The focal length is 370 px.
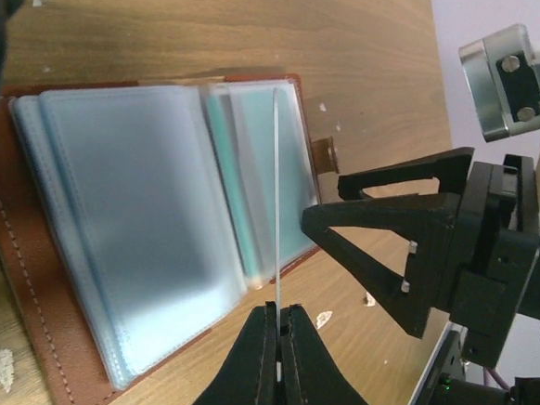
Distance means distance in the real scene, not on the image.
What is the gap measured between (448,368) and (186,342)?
37.3cm

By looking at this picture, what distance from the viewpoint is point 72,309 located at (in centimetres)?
11.6

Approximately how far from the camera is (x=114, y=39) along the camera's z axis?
0.443 ft

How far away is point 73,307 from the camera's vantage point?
116mm

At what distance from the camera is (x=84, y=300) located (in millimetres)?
114

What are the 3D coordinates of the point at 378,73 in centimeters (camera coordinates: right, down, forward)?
(9.8, -11.6, 32.5)

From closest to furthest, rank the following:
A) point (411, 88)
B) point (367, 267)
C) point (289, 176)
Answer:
point (367, 267)
point (289, 176)
point (411, 88)

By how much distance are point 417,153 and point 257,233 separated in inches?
11.14

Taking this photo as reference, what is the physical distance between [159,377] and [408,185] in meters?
0.296

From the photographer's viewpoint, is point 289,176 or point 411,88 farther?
point 411,88

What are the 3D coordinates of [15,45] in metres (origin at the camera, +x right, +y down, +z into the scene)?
(-0.078, -0.048, 0.111)

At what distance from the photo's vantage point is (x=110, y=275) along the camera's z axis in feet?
0.396

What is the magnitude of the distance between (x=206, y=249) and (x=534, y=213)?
0.431 feet

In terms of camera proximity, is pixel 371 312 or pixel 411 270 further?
pixel 371 312

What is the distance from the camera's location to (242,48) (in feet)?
0.618

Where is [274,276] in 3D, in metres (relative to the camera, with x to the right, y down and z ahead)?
(0.002, 0.038, 0.186)

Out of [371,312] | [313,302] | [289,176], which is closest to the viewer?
[289,176]

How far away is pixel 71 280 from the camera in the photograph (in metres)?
0.114

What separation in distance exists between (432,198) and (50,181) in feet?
0.458

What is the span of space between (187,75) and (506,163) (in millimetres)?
175

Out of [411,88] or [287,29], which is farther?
[411,88]

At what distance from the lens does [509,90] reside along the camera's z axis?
0.432 feet

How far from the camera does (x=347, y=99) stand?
0.275 metres
